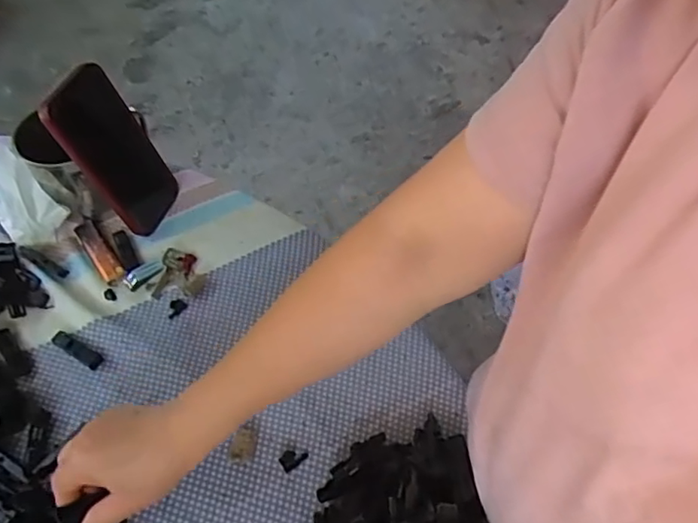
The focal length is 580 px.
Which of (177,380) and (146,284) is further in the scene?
(146,284)

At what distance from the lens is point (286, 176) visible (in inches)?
69.40

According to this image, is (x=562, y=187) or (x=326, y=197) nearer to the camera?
(x=562, y=187)

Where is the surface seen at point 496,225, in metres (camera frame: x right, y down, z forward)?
(0.080, -0.019, 0.314)

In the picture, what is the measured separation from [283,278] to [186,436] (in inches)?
8.82

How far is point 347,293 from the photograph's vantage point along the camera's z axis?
1.179 ft

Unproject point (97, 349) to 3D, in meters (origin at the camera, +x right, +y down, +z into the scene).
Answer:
(-0.226, 0.079, 0.518)

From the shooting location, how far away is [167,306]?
21.49 inches

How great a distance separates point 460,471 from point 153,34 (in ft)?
7.724

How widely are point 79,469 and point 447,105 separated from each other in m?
1.762

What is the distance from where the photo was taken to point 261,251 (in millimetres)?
588

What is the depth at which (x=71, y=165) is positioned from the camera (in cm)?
53.8

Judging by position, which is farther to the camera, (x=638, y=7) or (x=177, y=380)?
(x=177, y=380)

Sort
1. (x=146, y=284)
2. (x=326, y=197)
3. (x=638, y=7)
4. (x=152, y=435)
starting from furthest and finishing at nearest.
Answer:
(x=326, y=197)
(x=146, y=284)
(x=152, y=435)
(x=638, y=7)

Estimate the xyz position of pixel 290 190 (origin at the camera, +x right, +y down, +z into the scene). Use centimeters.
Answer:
(-17.6, -21.5, 173.8)

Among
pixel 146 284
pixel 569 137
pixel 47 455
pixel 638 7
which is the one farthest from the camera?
pixel 146 284

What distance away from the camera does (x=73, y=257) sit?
1.897ft

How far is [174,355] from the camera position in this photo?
1.709 feet

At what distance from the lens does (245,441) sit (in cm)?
46.5

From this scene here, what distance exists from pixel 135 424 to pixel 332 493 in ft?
0.517

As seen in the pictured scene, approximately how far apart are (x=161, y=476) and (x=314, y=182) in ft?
4.645

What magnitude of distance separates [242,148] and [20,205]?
135.0 centimetres

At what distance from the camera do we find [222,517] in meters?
0.444
